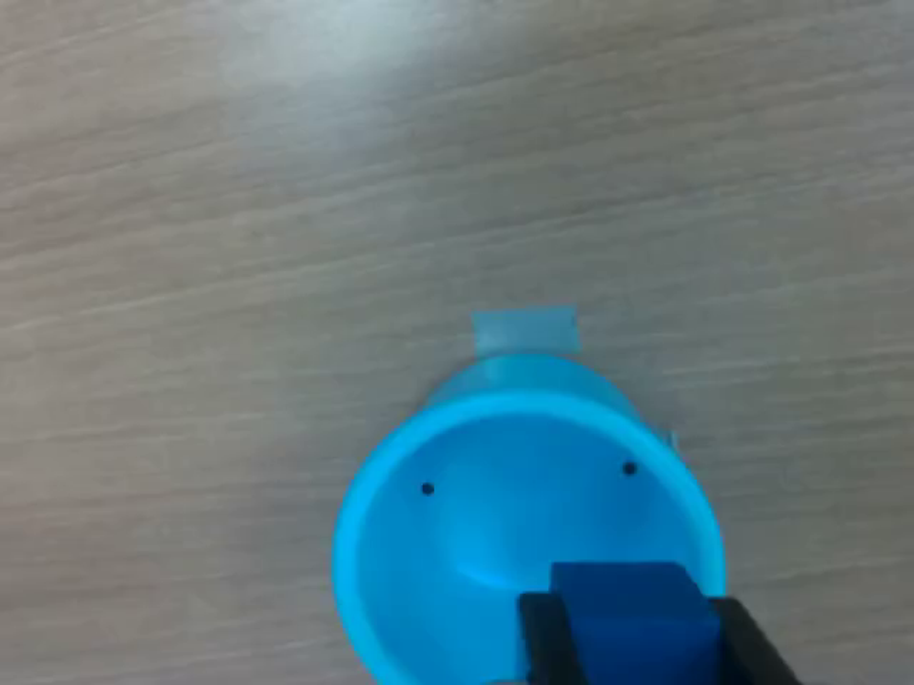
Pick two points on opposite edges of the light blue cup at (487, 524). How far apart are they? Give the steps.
Actual span ≈ 9.5 cm
Opposite edges: (334, 589), (670, 448)
Span in the image = √((670 - 334)² + (589 - 448)²) = 364 px
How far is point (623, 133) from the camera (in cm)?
26.7
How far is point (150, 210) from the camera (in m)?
0.286
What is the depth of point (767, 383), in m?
0.281
